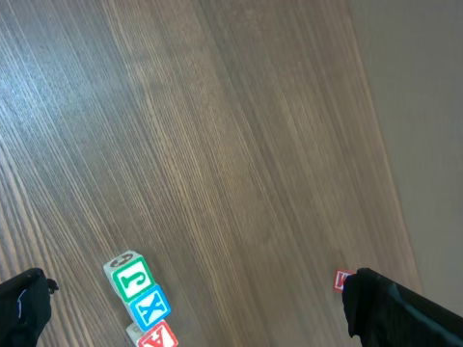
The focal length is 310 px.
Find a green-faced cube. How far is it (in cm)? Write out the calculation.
Pixel: (127, 271)
Opposite edges: (118, 256), (140, 294)
Size in the image = √((140 − 118)² + (294 − 256)²) = 44 px
Physical size ≈ 3.8 cm
Distance from the camera = focal length × physical size ÷ size in the image = 310 × 3.8 ÷ 44 = 26.8 cm
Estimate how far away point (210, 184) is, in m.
0.34
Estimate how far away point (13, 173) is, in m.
0.25
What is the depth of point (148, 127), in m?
0.30
